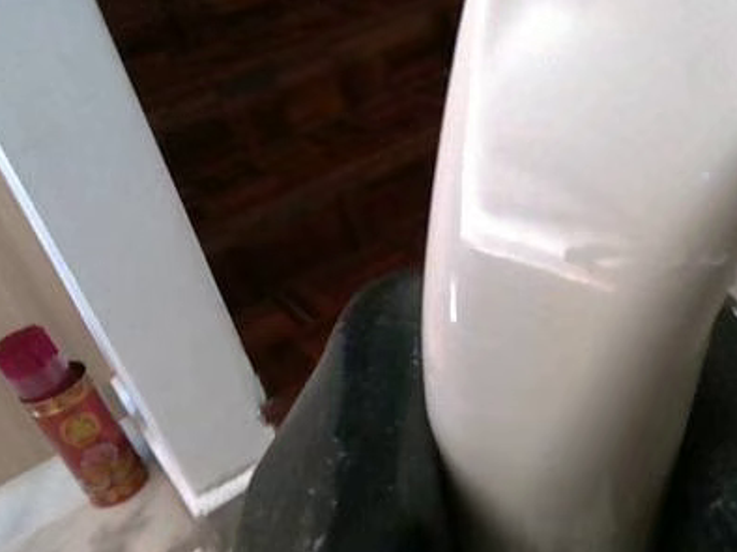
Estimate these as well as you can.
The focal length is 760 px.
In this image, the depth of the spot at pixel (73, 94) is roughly 84.5 cm.
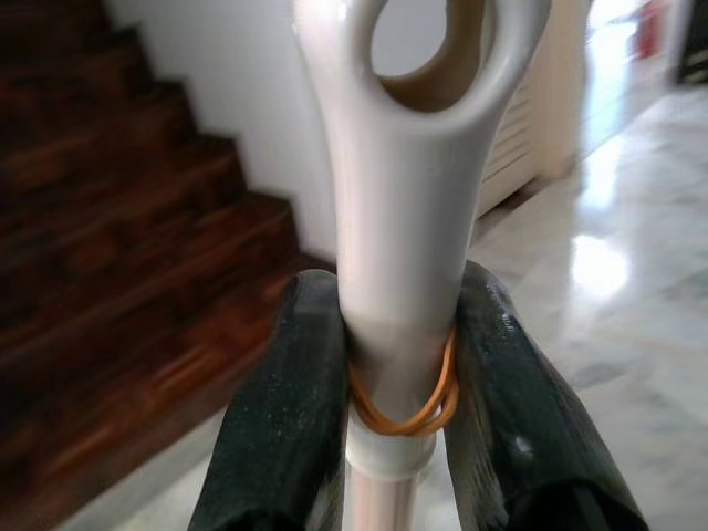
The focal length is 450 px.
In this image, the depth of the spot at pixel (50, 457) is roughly 86.9 cm.
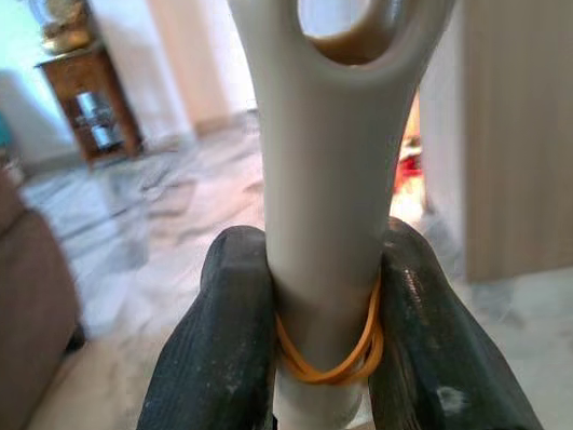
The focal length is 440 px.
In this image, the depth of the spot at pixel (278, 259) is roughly 7.4 cm.
